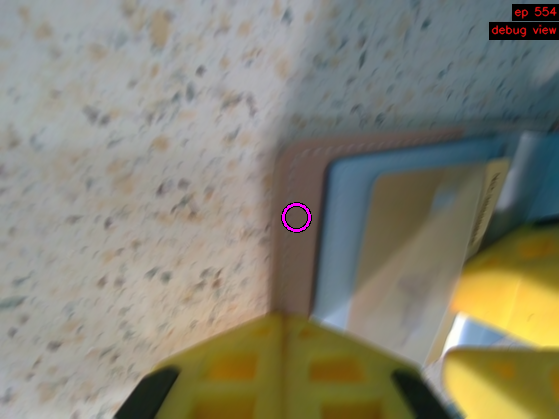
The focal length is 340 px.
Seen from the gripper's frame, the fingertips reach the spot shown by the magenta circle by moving 0.3 cm to the right, 3.3 cm up and 0.5 cm forward.
